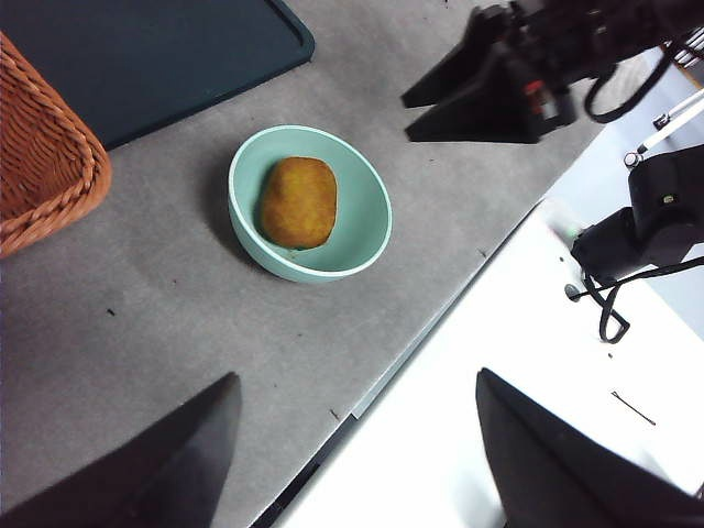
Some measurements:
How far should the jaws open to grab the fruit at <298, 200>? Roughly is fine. approx. 6 centimeters
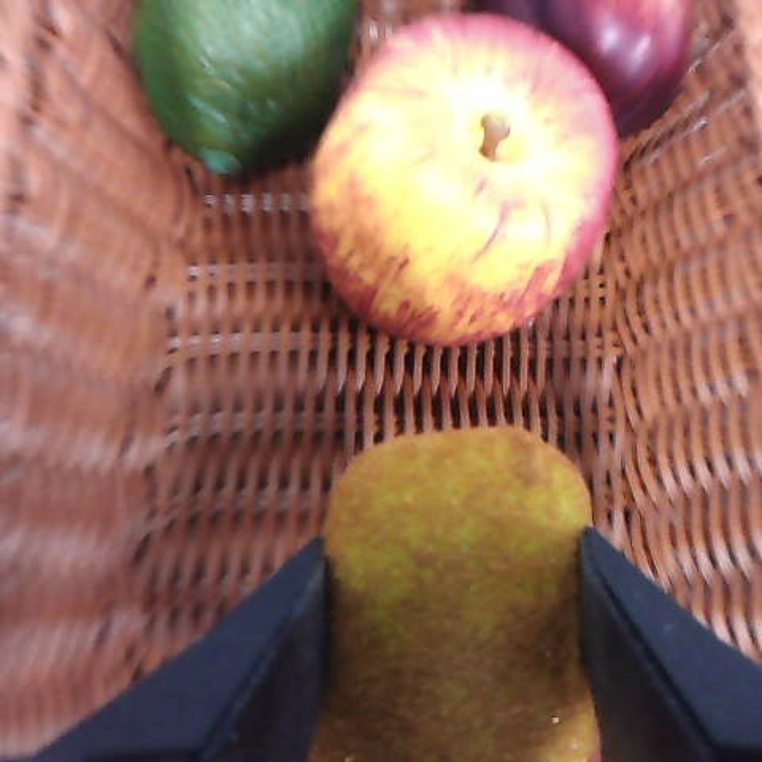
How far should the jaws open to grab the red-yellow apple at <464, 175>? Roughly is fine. approx. 6 centimeters
